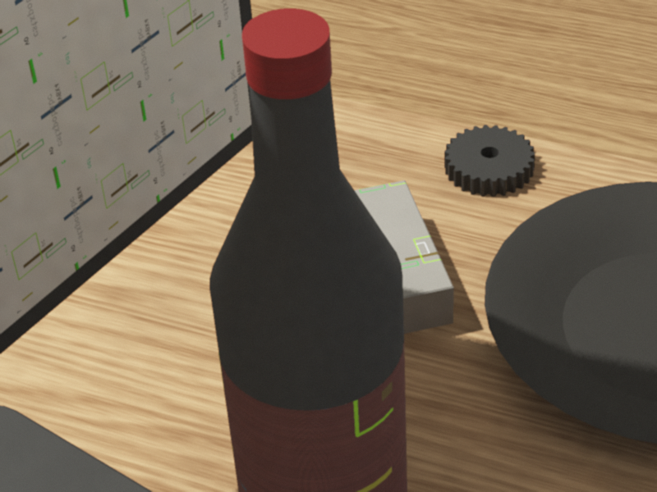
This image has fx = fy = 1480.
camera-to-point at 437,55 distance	2.337 m
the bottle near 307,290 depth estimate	0.544 m
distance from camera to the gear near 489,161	0.898 m
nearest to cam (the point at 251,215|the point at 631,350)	The point at 251,215
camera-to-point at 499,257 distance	0.822 m
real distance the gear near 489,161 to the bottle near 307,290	0.375 m
